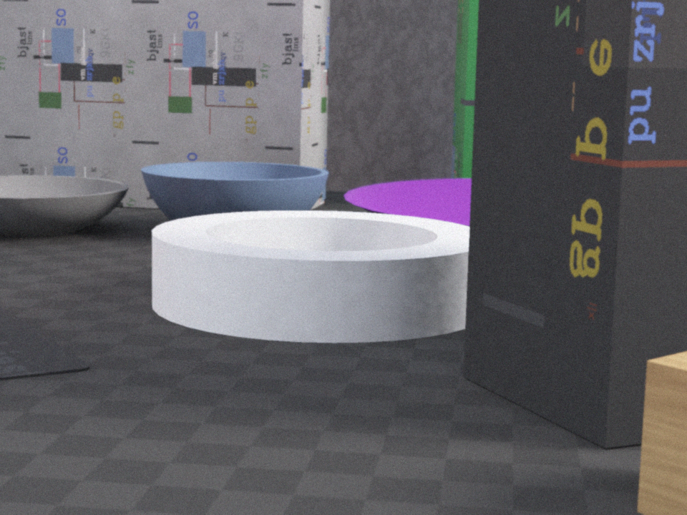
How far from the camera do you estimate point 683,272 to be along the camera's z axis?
27.4 centimetres

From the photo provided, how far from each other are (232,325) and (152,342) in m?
0.02

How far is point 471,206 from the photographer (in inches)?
12.68

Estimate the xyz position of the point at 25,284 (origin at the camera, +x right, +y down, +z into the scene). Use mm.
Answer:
(-111, 9, 443)

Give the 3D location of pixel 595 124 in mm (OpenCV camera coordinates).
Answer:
(54, -28, 271)

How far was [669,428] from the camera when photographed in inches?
9.08

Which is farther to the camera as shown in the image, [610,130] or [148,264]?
[148,264]

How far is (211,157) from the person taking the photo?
63.8cm

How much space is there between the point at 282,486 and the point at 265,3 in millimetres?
410

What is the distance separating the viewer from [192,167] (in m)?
0.59

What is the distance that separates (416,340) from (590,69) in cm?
12.4

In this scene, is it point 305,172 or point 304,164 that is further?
point 304,164

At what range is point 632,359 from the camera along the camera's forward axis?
10.71 inches

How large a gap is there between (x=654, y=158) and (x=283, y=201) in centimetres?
28.5

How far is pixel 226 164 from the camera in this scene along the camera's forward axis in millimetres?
601

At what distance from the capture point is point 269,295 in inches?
14.43

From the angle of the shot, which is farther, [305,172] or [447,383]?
[305,172]
